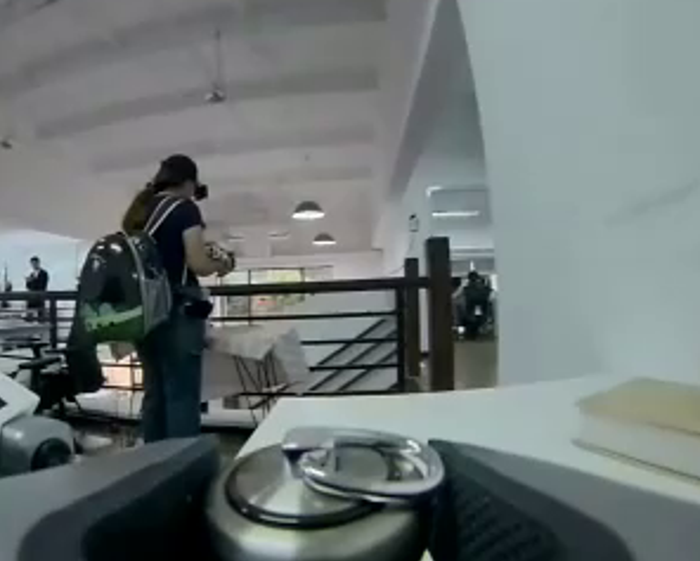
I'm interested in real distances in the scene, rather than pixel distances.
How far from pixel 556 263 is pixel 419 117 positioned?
80.20 inches

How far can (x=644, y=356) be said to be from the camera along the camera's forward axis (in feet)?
1.663

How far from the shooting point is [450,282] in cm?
240.9

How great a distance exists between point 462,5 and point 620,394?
1499 millimetres

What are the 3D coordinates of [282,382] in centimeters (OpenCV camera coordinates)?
(-36.5, 56.1, 190.1)

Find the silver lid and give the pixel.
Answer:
(322, 519)

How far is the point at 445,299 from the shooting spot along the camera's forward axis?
95.04 inches

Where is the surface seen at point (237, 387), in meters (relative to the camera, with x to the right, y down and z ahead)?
(-0.648, 0.626, 1.980)

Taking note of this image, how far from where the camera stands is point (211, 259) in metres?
1.504

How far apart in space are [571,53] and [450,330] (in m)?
1.988

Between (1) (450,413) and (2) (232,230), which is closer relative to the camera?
(1) (450,413)

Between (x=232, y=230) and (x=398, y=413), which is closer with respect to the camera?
(x=398, y=413)

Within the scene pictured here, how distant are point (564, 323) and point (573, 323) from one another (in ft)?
0.133

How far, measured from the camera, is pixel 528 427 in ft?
1.375

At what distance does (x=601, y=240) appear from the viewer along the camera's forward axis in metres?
0.621

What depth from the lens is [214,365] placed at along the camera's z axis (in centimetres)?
197.4

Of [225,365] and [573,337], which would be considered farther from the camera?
[225,365]

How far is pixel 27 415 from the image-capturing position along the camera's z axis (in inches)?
3.88
